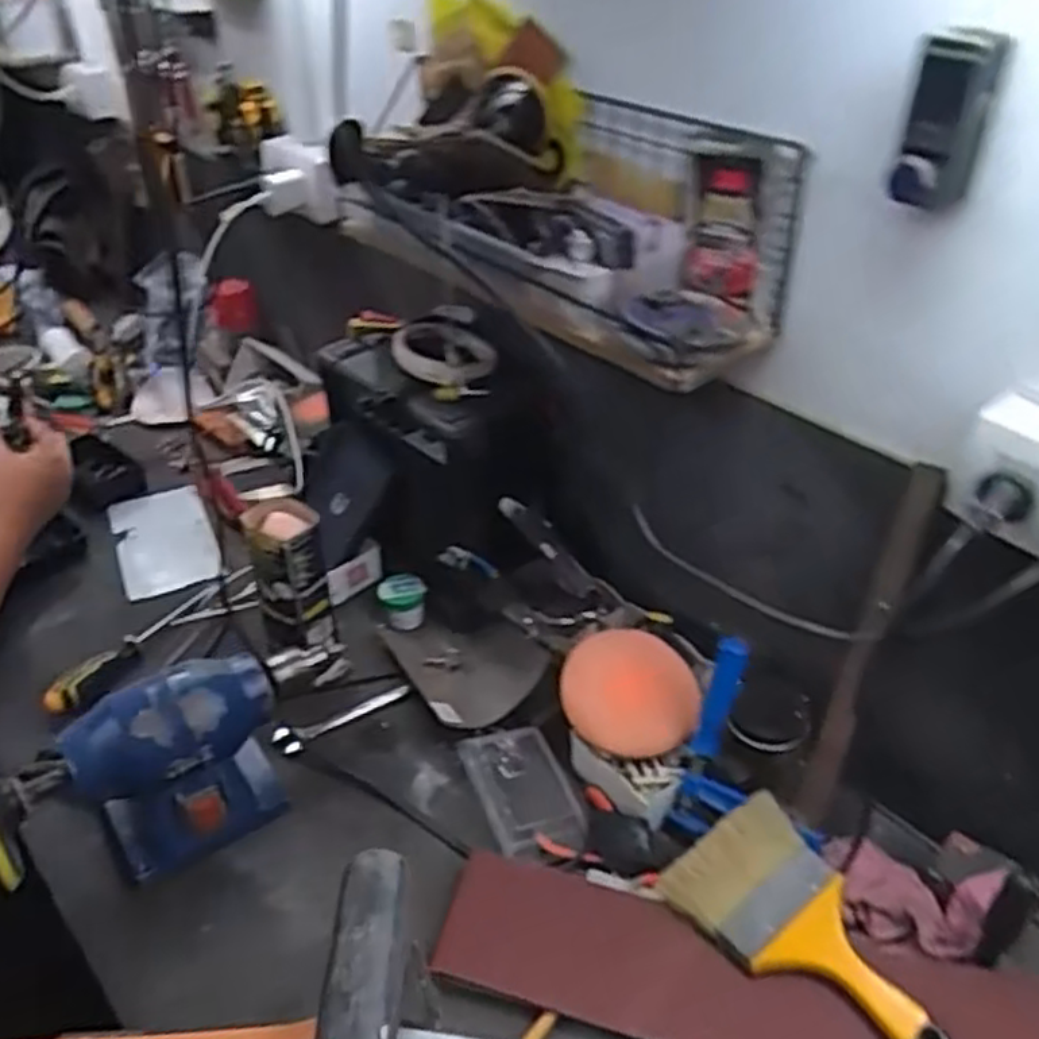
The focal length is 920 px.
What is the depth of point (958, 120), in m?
0.52
